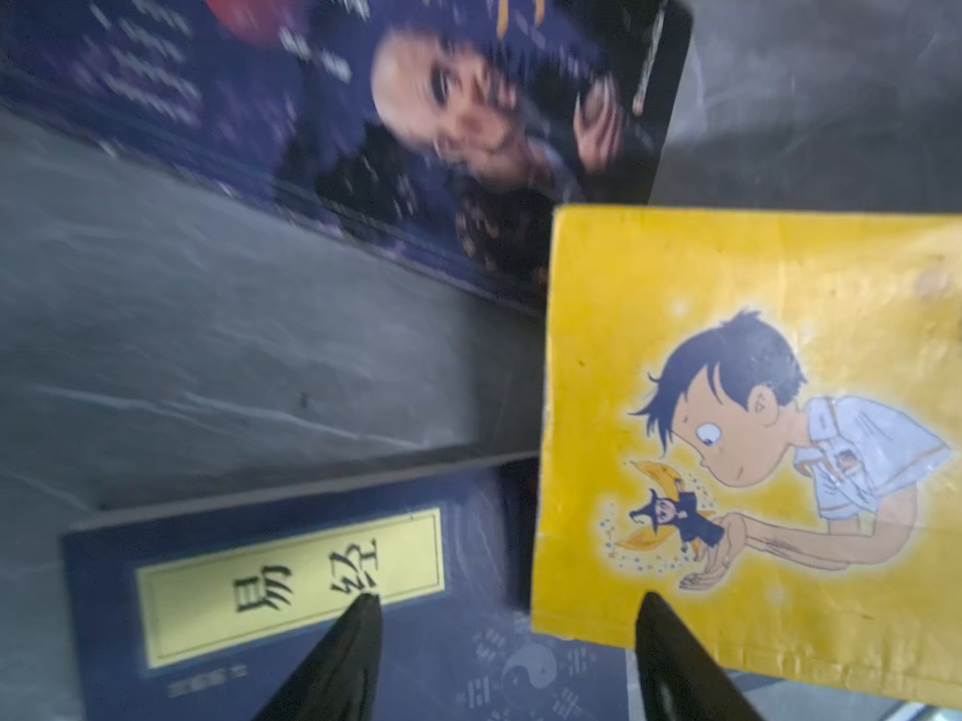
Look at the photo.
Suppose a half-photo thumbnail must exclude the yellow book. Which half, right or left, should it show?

left

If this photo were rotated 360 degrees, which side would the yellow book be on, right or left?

right

